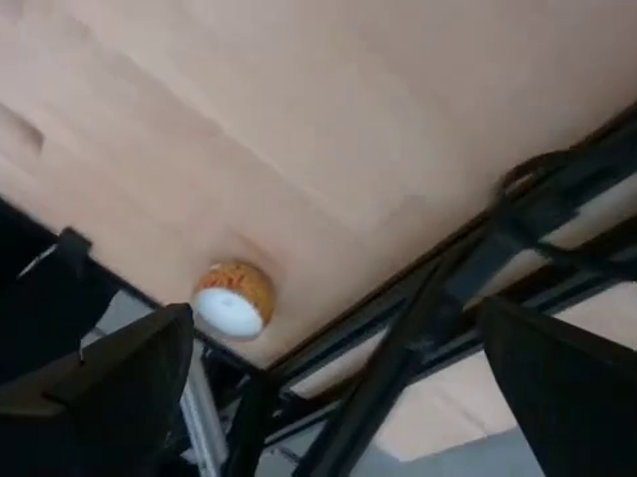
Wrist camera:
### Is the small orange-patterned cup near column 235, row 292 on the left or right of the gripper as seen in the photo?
Left

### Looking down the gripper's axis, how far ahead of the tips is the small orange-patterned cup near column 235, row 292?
Around 175 mm

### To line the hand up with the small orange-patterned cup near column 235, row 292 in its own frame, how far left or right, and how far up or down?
54 mm left, then 84 mm down

